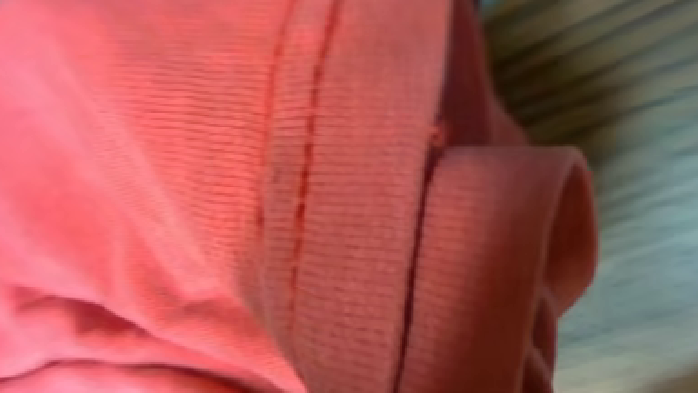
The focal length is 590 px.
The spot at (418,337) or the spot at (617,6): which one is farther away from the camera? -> The spot at (617,6).
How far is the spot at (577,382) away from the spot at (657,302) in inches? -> 1.5 inches.
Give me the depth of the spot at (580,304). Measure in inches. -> 6.2 inches.
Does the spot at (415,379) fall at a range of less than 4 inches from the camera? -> Yes.
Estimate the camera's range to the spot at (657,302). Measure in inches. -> 5.8 inches.
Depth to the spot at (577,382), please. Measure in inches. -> 6.8 inches.
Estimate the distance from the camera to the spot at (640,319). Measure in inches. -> 6.0 inches.
